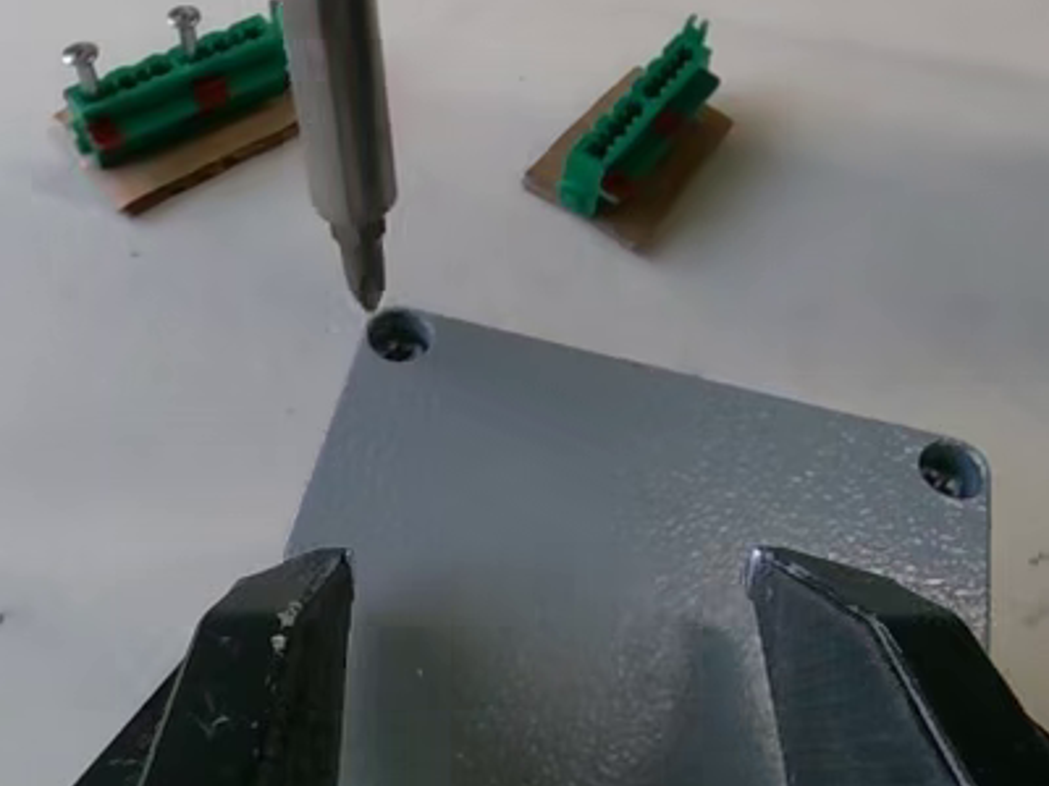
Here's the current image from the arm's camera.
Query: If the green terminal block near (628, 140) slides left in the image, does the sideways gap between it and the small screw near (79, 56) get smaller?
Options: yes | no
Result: yes
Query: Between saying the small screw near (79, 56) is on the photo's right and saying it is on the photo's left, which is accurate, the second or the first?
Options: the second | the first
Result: the second
